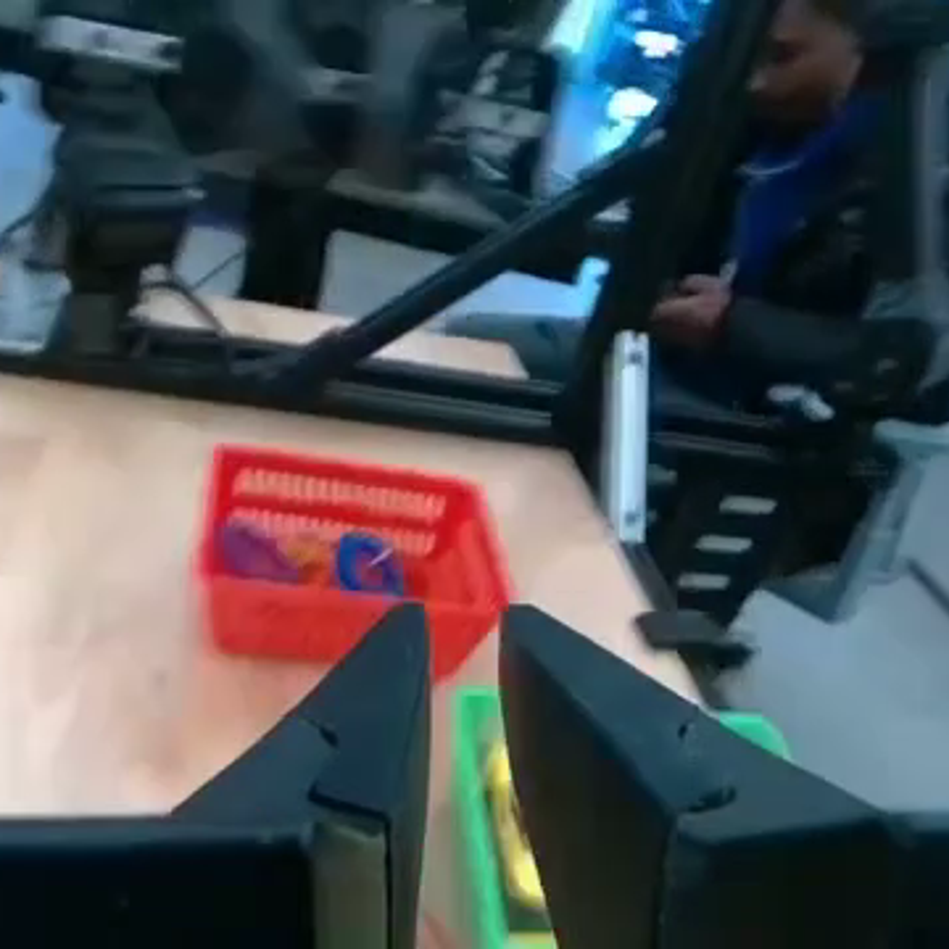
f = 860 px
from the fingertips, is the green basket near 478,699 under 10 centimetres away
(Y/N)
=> N
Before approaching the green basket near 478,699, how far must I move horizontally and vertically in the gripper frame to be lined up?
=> right 2.6 centimetres; down 15.1 centimetres
